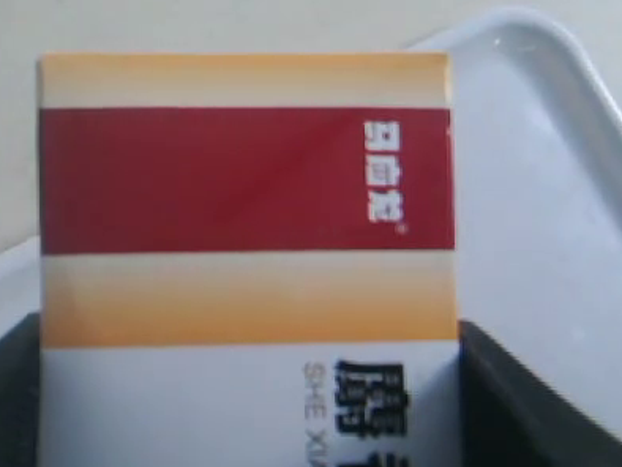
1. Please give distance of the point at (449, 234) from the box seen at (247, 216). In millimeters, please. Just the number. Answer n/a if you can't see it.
28
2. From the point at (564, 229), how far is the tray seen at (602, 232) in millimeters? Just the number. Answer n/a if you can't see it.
15
